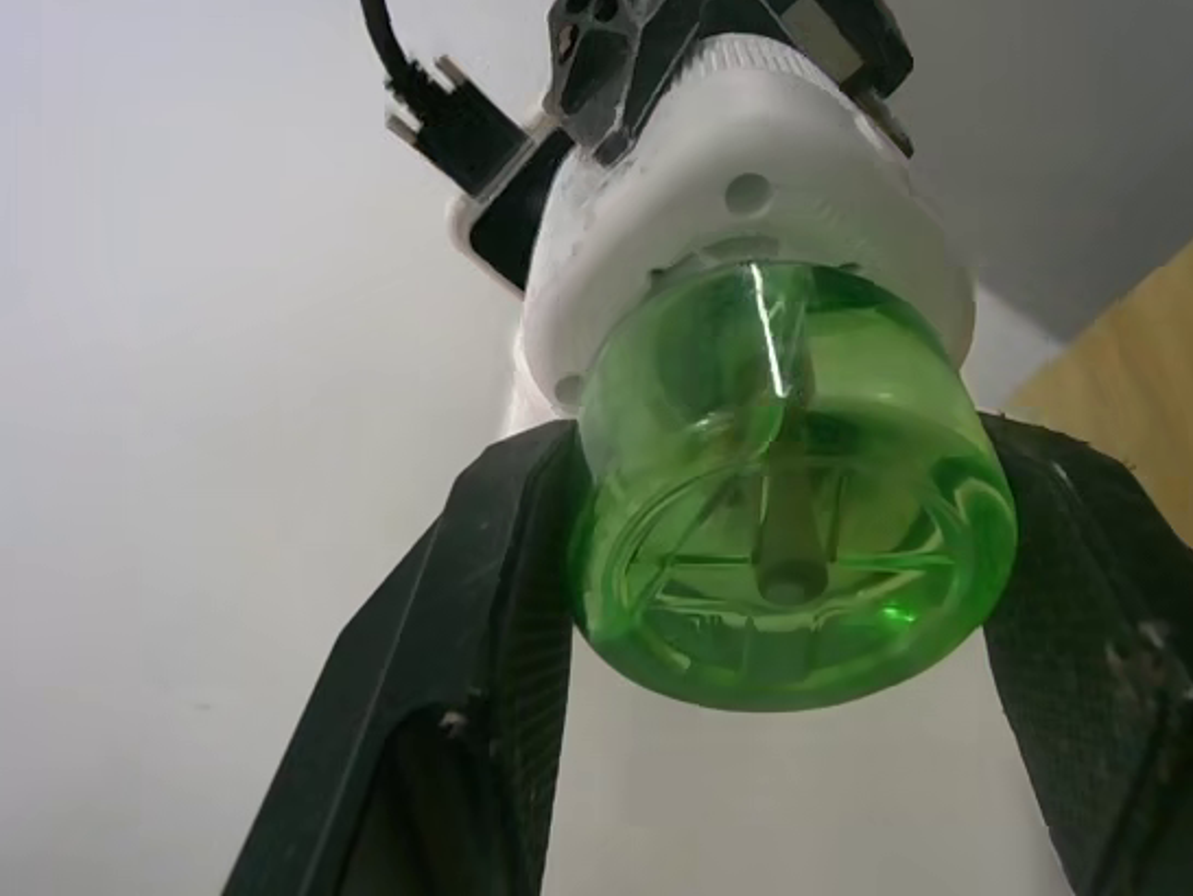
the green liquid bottle at pixel (x=794, y=536) aperture needed = 36 mm
camera range to the green liquid bottle at pixel (x=794, y=536) = 77 mm
